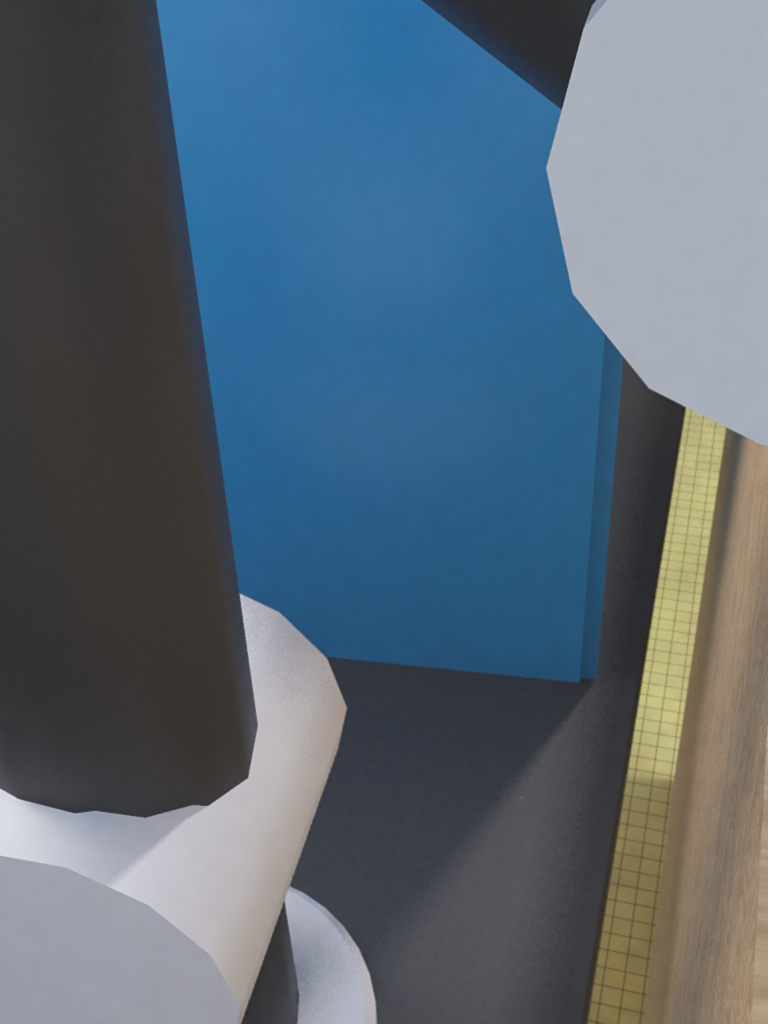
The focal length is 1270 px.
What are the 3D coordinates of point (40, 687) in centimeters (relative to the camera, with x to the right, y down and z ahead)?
(-8.5, 4.3, 31.3)

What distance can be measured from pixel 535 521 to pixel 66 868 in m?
0.32

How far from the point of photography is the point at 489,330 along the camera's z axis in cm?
54.1

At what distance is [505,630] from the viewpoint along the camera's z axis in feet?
2.12

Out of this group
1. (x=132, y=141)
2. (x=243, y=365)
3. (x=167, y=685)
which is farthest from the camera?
(x=243, y=365)

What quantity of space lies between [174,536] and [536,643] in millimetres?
372

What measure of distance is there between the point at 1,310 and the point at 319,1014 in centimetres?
33.2

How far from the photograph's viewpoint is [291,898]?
1.717 feet

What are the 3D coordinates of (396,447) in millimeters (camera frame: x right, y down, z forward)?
(6, -30, 588)

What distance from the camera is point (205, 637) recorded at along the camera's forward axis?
0.33 meters

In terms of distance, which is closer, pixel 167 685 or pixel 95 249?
pixel 95 249

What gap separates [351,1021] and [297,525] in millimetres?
241

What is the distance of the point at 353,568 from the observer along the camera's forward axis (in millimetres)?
640

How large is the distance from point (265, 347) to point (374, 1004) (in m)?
0.28

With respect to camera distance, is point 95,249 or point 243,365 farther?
point 243,365

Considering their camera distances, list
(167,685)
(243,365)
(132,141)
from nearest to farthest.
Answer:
1. (132,141)
2. (167,685)
3. (243,365)

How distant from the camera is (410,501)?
23.87 inches

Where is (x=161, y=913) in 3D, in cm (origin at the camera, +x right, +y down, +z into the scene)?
(-5.9, 10.6, 33.3)

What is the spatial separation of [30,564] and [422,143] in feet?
0.90

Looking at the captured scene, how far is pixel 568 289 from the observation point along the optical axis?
0.52m

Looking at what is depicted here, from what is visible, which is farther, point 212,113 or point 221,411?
point 221,411

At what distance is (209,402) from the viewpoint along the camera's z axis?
1.024 ft

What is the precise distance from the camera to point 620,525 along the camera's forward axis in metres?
0.76
